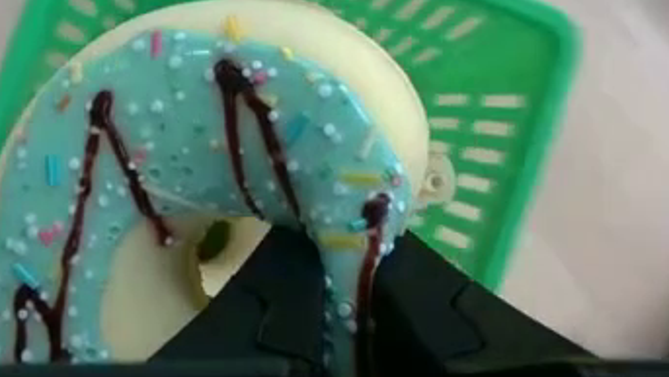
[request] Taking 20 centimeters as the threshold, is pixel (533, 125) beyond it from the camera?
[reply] No.
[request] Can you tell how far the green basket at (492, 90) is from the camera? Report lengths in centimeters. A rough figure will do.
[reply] 14 centimeters.
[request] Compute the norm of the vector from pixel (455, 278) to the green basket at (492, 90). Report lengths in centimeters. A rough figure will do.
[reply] 7 centimeters.
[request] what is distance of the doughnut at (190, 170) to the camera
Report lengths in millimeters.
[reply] 86 millimeters.
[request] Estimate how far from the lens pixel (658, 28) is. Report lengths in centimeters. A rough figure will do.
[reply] 21 centimeters.
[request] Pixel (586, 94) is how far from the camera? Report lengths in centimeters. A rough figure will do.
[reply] 20 centimeters.
